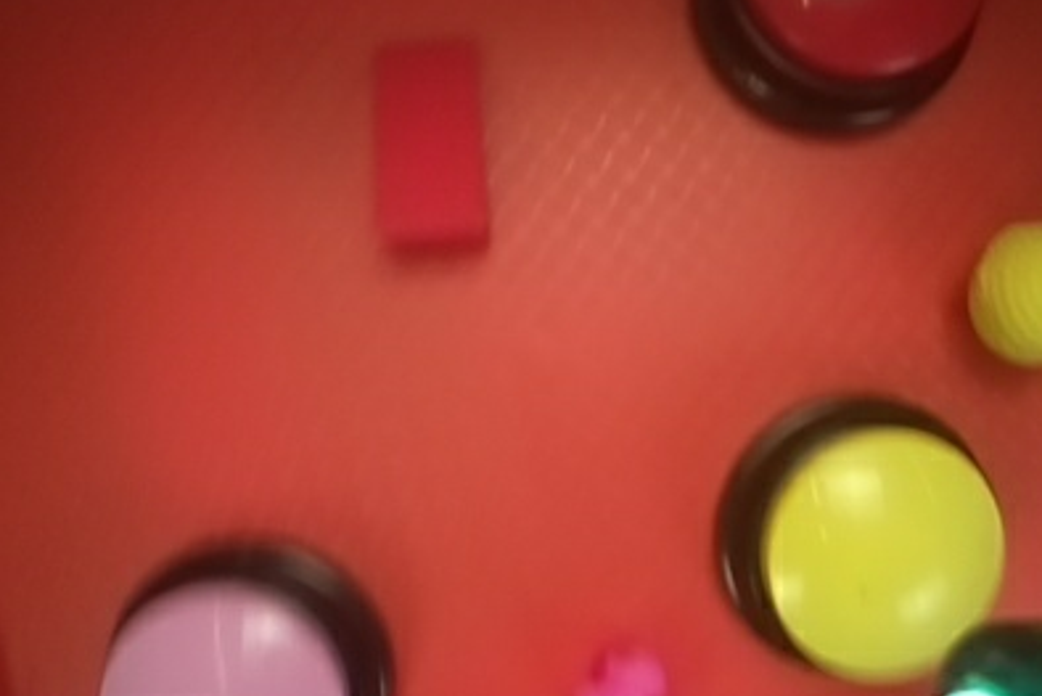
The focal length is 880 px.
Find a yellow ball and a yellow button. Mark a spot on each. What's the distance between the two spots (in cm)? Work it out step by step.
Yellow ball: at (1040, 295), depth ~ 23.3 cm
Yellow button: at (881, 543), depth ~ 23.5 cm
Offset across the image ~ 8.0 cm
Depth offset = 23.5 - 23.3 = 0.2 cm
Total distance = sqrt(offset across the image**2 + depth offset**2) = sqrt(8.0**2 + 0.2**2) = 8.0 cm
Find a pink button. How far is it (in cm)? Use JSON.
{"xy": [228, 649], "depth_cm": 22.9}
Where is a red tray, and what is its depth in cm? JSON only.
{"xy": [141, 332], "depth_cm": 25.3}
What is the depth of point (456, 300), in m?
0.256
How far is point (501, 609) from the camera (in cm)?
26.5
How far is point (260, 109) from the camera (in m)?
0.248
